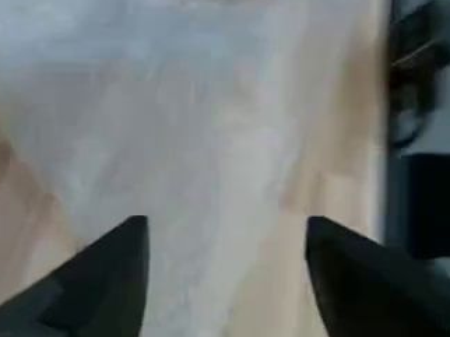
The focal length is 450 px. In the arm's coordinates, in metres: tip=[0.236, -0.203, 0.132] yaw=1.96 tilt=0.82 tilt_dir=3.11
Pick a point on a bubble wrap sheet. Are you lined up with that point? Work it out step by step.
Bubble wrap sheet: at (153, 28)
Going straight down, the gripper lands at: (111, 288)
Offset right in the image ≈ 0.015 m
Offset up in the image ≈ 0.154 m
Image right, in the arm's axes = (cos(yaw), sin(yaw)) = (cos(1.96), sin(1.96)) = (-0.379, 0.925)
Image up, in the arm's axes = (-sin(yaw), cos(yaw)) = (-0.925, -0.379)
Move = offset right × image right + offset up × image up = 0.015 × (-0.379, 0.925) + 0.154 × (-0.925, -0.379) = (-0.148, -0.044) m
New position = tip + move = (0.236, -0.203) + (-0.148, -0.044) = (0.088, -0.247) m
Distance to move = √((-0.148)² + (-0.044)²) = 0.154 m
Lined up (within 0.02 m)? 0.154 ≥ 0.02, so no
